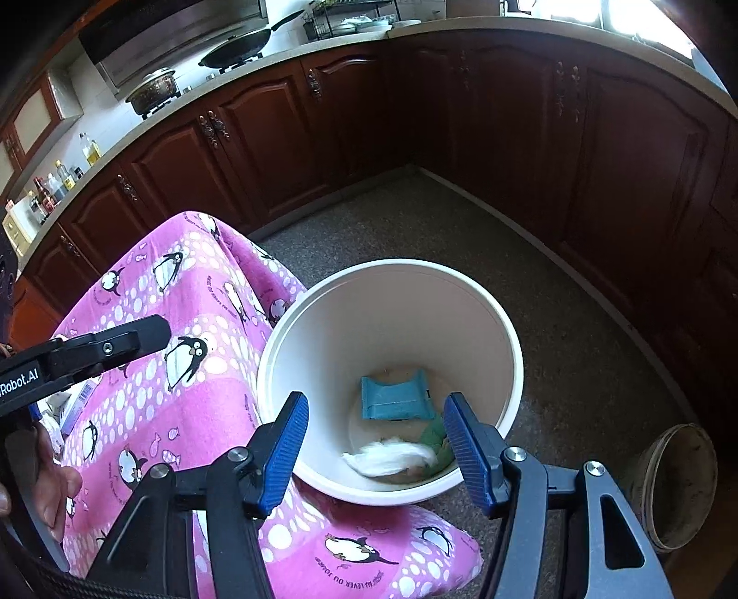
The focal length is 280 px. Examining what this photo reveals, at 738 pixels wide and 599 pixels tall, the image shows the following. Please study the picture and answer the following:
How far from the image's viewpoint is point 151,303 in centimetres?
26.4

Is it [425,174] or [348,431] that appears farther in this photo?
[425,174]

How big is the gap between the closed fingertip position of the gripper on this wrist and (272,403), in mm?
174

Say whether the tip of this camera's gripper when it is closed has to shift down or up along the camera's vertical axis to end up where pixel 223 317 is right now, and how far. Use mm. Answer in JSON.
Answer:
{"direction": "up", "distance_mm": 46}

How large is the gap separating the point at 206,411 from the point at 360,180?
52.86 inches

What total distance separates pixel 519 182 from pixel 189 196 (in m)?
1.253

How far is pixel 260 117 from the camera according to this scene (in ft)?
2.713

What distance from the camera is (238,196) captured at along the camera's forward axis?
103.6 cm

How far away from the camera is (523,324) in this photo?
768mm

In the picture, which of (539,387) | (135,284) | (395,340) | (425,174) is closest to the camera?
(135,284)

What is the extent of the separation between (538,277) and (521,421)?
1.630ft

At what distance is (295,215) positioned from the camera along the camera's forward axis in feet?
4.065

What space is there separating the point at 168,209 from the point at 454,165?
122.3 centimetres

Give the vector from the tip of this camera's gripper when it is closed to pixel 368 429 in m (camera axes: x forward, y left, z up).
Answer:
(0.353, 0.007, -0.145)

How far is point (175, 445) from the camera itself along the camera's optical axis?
163 mm

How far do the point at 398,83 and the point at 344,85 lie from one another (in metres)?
0.248

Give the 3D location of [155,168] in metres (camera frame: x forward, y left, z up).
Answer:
(0.736, 0.845, 0.618)

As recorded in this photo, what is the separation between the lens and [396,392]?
47.4 cm

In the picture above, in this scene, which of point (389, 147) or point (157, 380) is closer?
point (157, 380)

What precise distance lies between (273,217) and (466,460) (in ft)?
4.365

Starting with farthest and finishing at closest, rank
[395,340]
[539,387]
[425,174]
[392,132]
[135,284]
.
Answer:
[425,174] → [392,132] → [539,387] → [395,340] → [135,284]

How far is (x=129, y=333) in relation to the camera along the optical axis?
105mm

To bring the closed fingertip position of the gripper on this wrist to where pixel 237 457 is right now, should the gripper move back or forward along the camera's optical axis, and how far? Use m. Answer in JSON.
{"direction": "back", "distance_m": 0.060}

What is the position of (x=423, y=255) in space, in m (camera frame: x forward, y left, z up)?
(1.002, -0.186, 0.259)

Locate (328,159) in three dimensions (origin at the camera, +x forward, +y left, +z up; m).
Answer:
(1.108, 0.194, 0.754)

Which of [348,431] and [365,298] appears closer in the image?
[365,298]

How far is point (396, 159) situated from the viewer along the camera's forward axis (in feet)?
4.132
